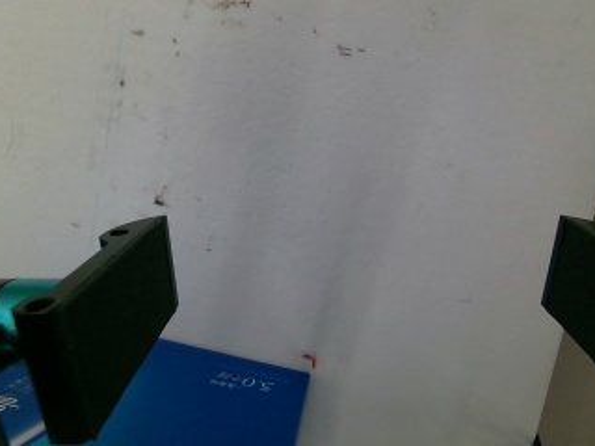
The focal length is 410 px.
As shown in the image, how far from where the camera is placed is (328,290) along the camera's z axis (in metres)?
0.247

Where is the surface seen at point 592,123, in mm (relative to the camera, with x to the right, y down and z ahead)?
(170, -57, 220)

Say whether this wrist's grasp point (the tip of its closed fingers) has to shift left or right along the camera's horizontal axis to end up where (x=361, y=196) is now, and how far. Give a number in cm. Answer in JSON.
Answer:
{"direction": "right", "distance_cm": 2.2}

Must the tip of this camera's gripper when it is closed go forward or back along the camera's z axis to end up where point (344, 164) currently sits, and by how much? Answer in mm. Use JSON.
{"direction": "forward", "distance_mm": 127}

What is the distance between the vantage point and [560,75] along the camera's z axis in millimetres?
220

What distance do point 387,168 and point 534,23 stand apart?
117 mm

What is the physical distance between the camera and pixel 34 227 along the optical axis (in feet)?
0.884

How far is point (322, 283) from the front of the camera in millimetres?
247

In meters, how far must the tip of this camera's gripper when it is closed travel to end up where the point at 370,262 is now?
0.134

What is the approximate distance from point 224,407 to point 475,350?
0.149 m

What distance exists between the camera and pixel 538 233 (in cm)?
22.8

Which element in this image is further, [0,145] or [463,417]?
[0,145]

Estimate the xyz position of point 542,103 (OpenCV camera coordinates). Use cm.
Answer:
(14.1, -6.9, 22.3)

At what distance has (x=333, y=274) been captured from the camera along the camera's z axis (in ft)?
0.806

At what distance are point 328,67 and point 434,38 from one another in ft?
0.208

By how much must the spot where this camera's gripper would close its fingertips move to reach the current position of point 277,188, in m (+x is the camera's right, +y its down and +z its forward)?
(-0.028, -0.028, 0.134)

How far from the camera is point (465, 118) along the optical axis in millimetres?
229

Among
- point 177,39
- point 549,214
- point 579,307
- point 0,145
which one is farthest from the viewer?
point 0,145

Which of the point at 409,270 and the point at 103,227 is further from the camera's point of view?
the point at 103,227

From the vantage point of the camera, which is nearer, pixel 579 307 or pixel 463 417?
pixel 579 307

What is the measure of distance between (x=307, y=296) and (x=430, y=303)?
75 mm

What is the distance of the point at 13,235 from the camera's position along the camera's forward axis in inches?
10.70

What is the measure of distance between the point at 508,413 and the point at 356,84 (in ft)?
0.723

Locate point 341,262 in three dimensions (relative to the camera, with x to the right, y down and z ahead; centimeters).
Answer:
(2.7, 2.4, 24.5)

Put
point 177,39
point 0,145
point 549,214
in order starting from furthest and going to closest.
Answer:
point 0,145, point 177,39, point 549,214

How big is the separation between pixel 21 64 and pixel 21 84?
0.49 inches

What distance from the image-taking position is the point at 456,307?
0.238 meters
